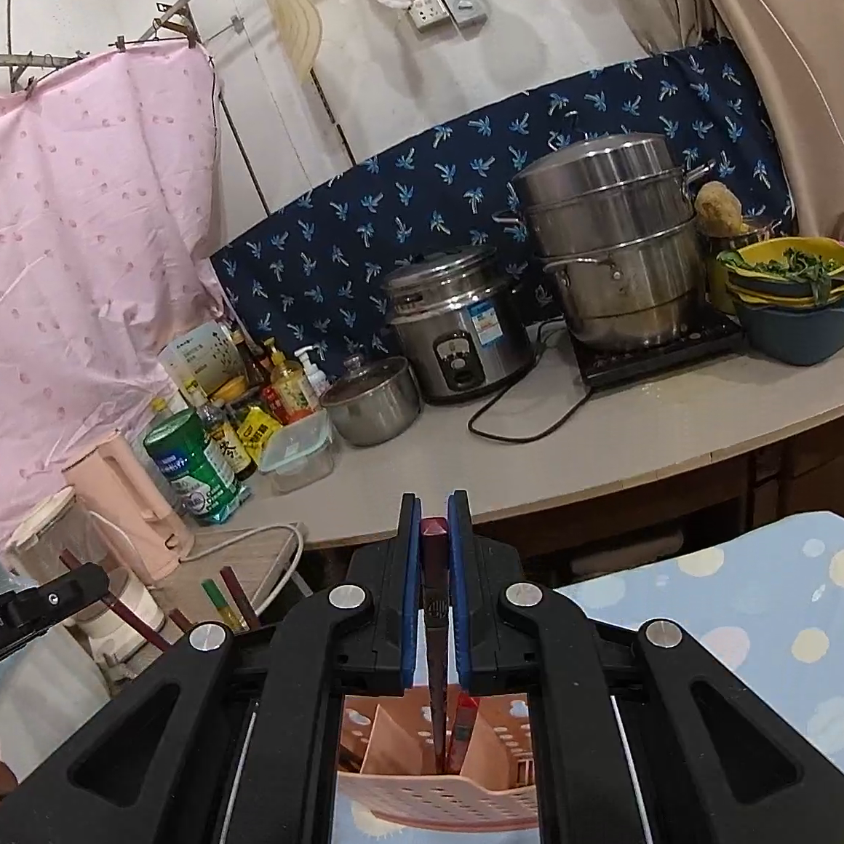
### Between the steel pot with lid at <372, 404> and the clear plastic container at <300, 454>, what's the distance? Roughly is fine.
approximately 16 cm

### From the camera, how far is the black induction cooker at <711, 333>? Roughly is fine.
approximately 61 cm

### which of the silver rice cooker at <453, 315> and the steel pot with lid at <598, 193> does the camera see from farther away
the silver rice cooker

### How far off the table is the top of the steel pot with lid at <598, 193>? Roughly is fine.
approximately 35 cm

